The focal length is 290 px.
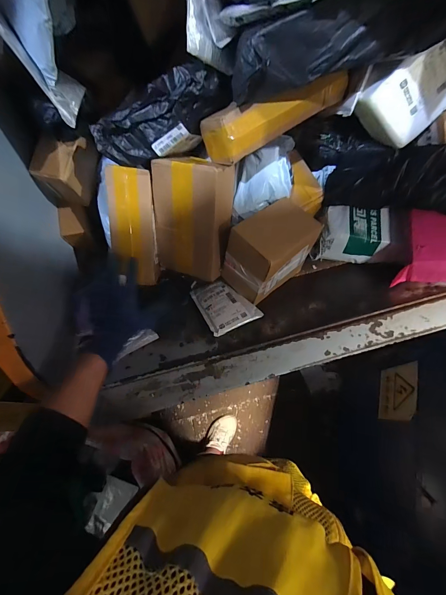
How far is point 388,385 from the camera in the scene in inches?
33.44

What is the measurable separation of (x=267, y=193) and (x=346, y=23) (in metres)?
0.280

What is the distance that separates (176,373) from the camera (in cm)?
55.2

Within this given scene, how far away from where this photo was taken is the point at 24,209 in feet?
1.860

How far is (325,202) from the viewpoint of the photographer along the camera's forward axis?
0.694 metres

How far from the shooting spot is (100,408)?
1.757ft

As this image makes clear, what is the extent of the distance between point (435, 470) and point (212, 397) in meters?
0.879

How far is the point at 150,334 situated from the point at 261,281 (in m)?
0.265

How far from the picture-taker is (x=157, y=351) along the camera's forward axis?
0.593m

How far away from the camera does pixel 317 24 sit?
40.4 cm

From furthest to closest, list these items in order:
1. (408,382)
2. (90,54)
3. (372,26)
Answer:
(408,382), (90,54), (372,26)

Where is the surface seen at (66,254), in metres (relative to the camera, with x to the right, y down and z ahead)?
(-0.382, -0.106, 0.702)

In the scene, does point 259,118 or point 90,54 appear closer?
point 259,118

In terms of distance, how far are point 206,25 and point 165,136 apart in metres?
0.170

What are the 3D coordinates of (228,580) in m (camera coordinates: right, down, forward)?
(0.004, 0.194, 0.197)

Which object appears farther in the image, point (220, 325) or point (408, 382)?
point (408, 382)

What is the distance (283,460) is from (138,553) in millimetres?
395

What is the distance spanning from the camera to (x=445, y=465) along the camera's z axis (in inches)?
22.70

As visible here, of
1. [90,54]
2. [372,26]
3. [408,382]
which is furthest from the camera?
[408,382]

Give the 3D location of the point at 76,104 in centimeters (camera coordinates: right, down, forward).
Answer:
(-27.3, -35.9, 53.6)

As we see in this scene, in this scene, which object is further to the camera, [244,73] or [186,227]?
[186,227]

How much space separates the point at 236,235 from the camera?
0.561 meters

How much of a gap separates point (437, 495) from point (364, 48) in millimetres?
807
